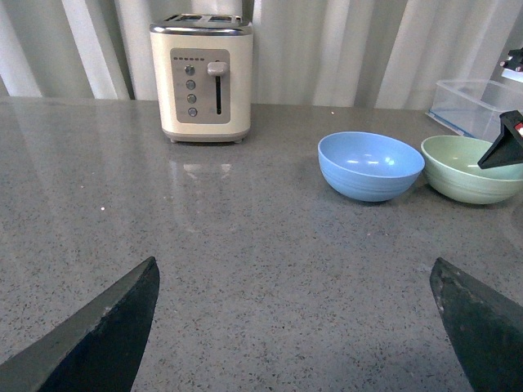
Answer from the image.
<question>How much does the wrist need to advance for the fingertips to be even with the blue bowl near <368, 165>? A rough figure will do.</question>
<answer>361 millimeters</answer>
<question>lateral offset of the blue bowl near <368, 165> from the gripper fingers? A rough figure will do.</question>
<answer>149 millimeters right</answer>
<question>How far left or right should I steer the arm to line up with the cream toaster near <202, 77>? A rough figure will do.</question>
<answer>95 millimeters left</answer>
<question>Going 230 millimeters along the direction the fingers point: short of the cream toaster near <202, 77> still? Write 1 for yes and 0 for no.</question>
<answer>1</answer>
